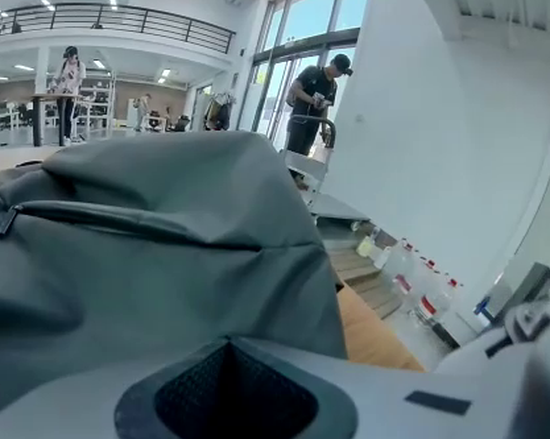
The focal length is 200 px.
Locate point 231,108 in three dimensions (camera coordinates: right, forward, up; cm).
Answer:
(-104.1, 490.7, 299.0)

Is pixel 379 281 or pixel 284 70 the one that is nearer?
pixel 379 281

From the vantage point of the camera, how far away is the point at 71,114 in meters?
1.746

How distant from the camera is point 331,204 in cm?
210.6

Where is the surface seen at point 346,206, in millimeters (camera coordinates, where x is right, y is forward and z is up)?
(831, 2350, 158)

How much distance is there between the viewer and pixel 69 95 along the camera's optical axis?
1.443 m

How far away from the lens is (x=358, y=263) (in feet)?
5.695

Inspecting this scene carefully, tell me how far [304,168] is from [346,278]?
939 millimetres

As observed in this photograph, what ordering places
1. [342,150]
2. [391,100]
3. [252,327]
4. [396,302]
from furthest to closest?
[342,150] > [391,100] > [396,302] > [252,327]

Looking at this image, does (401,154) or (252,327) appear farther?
(401,154)

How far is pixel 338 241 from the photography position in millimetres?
1802

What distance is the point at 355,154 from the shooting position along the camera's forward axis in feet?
8.072

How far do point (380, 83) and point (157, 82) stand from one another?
21.085 ft

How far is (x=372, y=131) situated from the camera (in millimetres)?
2282

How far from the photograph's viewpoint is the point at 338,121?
104.21 inches

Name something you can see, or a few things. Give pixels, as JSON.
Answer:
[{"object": "closed pocket zipper", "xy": [122, 222]}]

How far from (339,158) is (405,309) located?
190.0cm

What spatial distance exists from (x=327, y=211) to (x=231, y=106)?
4.516 meters
